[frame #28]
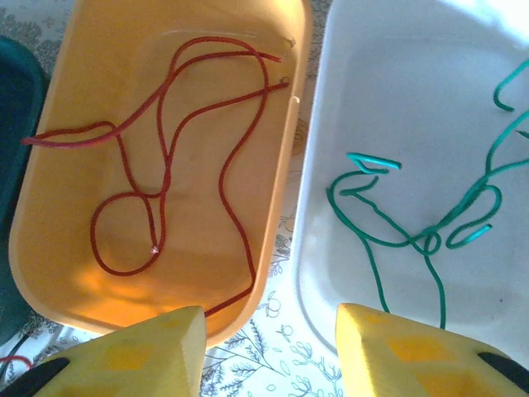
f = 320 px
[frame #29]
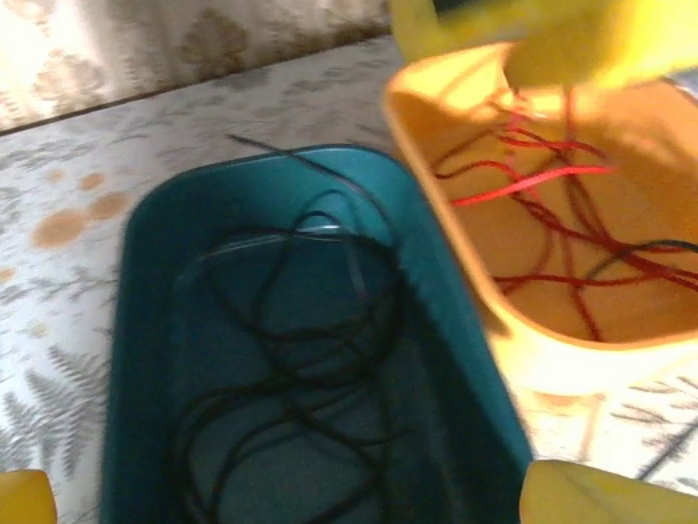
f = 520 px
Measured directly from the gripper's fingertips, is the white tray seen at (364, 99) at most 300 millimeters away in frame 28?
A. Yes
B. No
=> A
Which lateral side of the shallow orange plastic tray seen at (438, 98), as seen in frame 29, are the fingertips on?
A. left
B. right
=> A
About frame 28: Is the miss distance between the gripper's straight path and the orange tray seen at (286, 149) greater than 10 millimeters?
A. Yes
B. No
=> A
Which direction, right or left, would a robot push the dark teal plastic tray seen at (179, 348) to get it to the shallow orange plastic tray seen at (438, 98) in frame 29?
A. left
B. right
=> B
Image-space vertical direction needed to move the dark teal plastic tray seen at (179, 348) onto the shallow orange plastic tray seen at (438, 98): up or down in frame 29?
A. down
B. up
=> B
